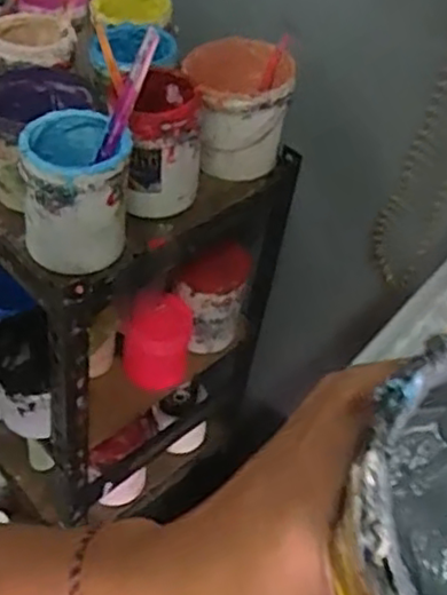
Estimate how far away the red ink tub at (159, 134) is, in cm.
80.1
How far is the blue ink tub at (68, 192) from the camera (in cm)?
73.0
